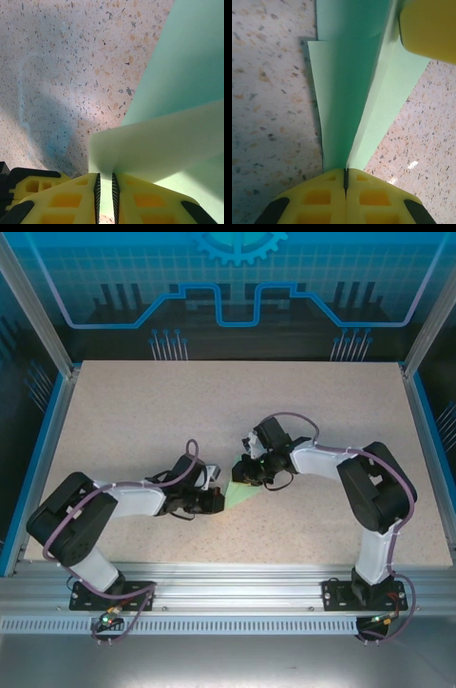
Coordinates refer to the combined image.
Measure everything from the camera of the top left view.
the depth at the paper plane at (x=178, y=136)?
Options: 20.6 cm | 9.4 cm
9.4 cm

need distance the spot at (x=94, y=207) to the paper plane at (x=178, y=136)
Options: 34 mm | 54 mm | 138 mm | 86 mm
54 mm

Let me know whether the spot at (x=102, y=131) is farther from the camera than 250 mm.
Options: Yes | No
No

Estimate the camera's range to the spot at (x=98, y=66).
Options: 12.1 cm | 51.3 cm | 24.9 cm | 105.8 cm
12.1 cm

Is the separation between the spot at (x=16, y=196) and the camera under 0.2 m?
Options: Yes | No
Yes

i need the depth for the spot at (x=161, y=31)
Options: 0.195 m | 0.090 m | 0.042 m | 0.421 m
0.090 m

